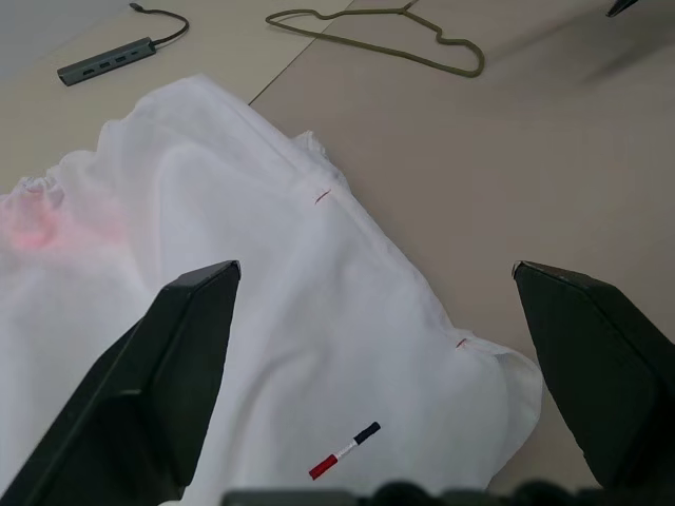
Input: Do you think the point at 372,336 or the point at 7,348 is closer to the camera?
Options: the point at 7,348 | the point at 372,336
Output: the point at 372,336
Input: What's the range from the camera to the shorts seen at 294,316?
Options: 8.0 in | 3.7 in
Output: 8.0 in
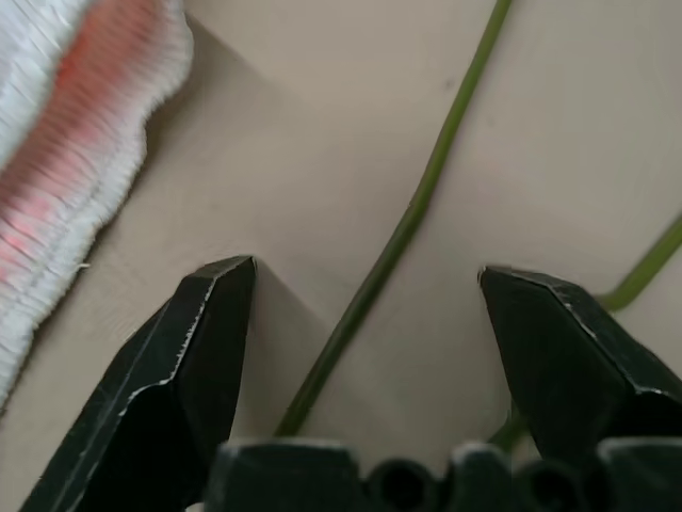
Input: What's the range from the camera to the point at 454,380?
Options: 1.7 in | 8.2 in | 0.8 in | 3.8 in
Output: 3.8 in
